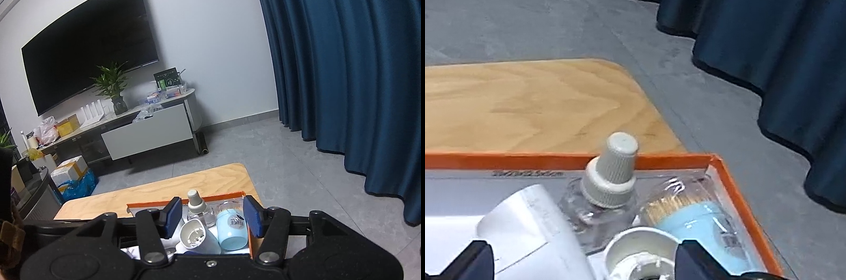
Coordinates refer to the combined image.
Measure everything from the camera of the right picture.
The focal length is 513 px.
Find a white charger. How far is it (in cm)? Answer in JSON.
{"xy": [537, 267], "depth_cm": 21.8}
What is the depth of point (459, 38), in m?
1.132
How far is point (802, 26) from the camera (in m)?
1.002
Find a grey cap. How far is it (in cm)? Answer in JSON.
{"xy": [605, 182], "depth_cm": 25.5}
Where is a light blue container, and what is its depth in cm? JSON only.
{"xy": [701, 223], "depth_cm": 26.0}
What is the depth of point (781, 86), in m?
1.055
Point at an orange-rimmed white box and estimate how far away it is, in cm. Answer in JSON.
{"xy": [745, 209], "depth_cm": 27.6}
